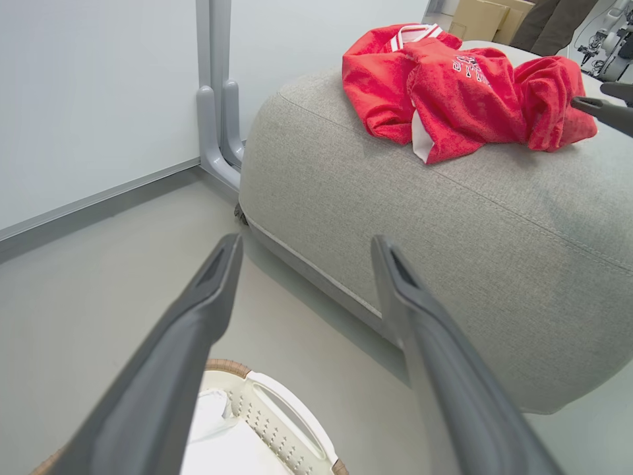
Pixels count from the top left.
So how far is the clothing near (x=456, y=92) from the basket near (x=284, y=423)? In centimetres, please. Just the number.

37.3

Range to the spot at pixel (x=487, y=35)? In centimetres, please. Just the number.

207.0

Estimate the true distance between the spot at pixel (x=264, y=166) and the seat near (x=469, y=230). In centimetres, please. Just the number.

28.5

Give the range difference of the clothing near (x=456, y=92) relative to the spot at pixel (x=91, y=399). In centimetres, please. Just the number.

-7.9

